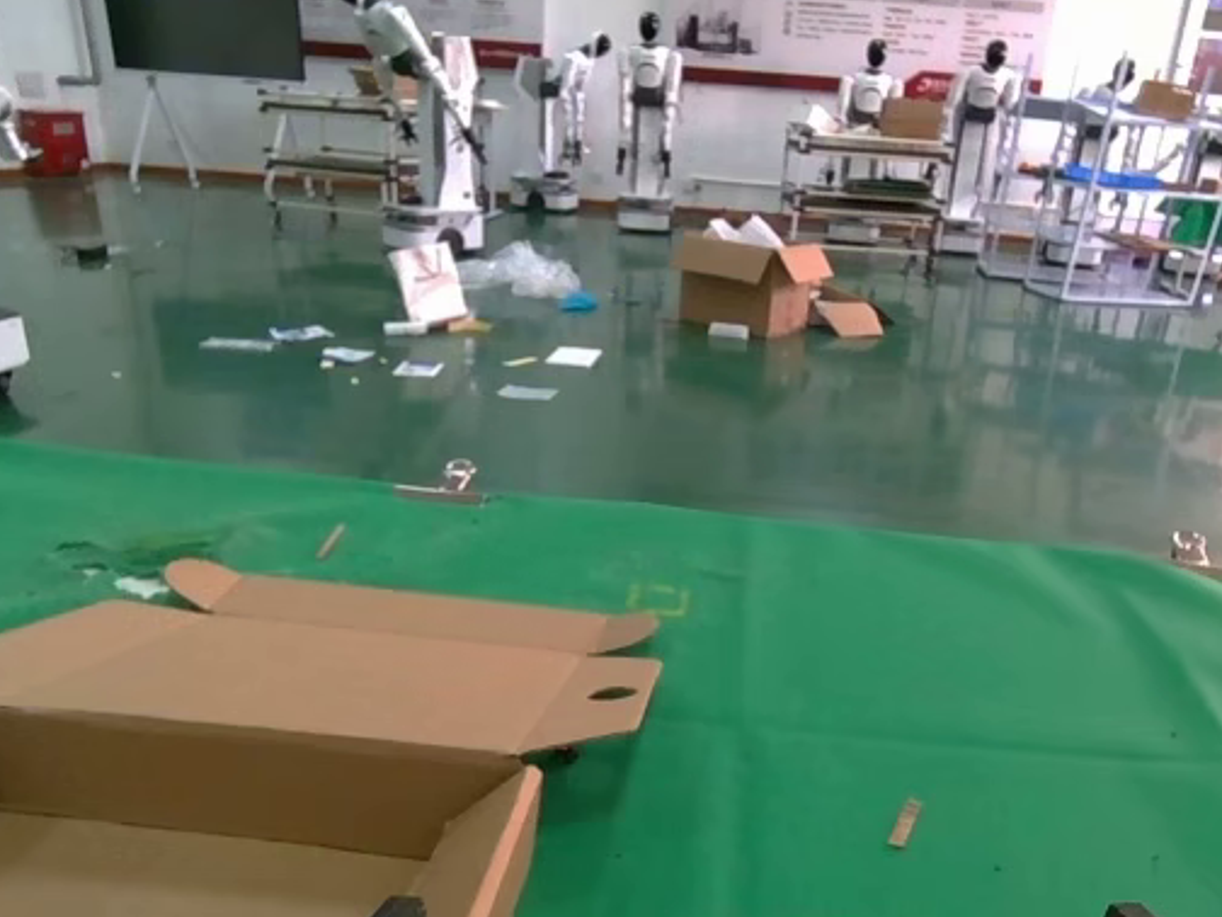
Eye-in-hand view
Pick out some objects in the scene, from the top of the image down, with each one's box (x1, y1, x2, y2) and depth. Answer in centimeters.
white humanoid robot: [618, 12, 684, 233], 570.8 cm
white humanoid robot: [512, 34, 611, 213], 590.1 cm
white humanoid robot: [943, 39, 1021, 223], 545.9 cm
white humanoid robot: [836, 39, 904, 182], 563.2 cm
red box: [19, 109, 90, 177], 591.7 cm
blue plastic item: [1060, 163, 1169, 189], 531.0 cm
open cardboard box: [672, 233, 832, 337], 418.5 cm
clear plastic bag: [458, 240, 582, 298], 489.0 cm
metal binder clip: [393, 458, 485, 505], 79.4 cm

